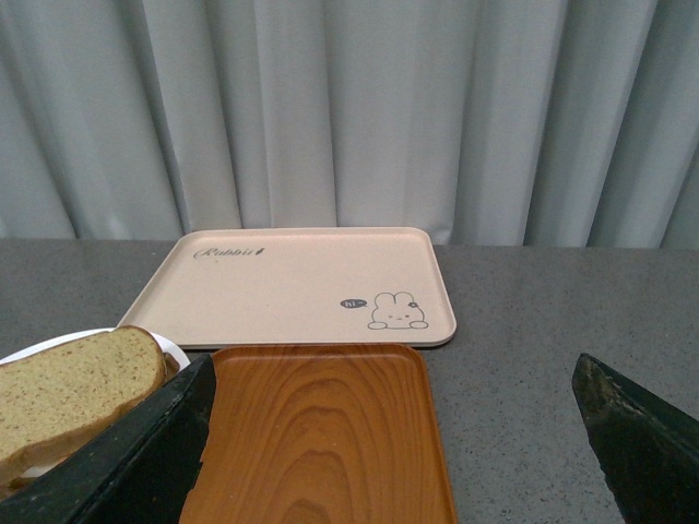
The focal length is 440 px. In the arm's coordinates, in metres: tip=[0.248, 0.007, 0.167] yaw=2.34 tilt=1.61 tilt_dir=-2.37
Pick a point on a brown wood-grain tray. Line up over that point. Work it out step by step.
Brown wood-grain tray: pixel (323, 433)
Spot straight below the gripper: below the picture
Offset right in the picture ≈ -0.039 m
Offset up in the picture ≈ 0.180 m
Picture right, in the arm's axes = (cos(yaw), sin(yaw)) = (cos(2.34), sin(2.34)) = (-0.696, 0.718)
Picture up, in the arm's axes = (-sin(yaw), cos(yaw)) = (-0.718, -0.696)
Move = offset right × picture right + offset up × picture up = -0.039 × (-0.696, 0.718) + 0.180 × (-0.718, -0.696) = (-0.102, -0.153) m
Target = tip + move = (0.248, 0.007) + (-0.102, -0.153) = (0.146, -0.146) m
Distance to move = √((-0.102)² + (-0.153)²) = 0.184 m
Lined up before the move (within 0.02 m)? 0.184 ≥ 0.02, so no
